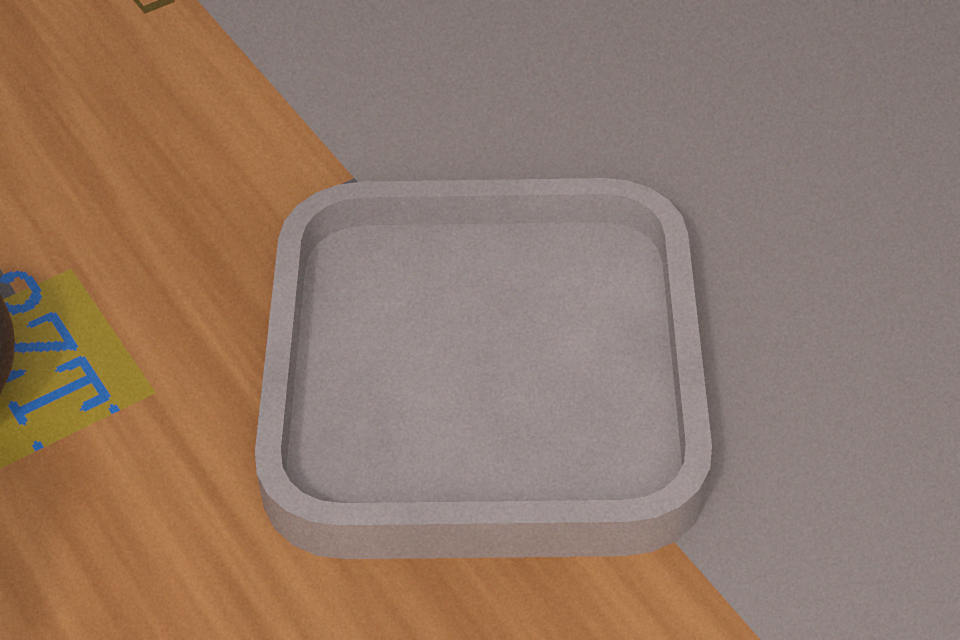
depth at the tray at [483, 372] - 383 mm
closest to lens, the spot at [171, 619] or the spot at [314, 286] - the spot at [171, 619]
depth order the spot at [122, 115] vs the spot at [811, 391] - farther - the spot at [122, 115]
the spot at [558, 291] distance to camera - 399 mm
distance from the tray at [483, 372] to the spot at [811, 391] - 75 mm
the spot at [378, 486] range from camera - 363 mm
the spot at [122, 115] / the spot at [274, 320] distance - 98 mm
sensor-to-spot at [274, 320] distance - 382 mm
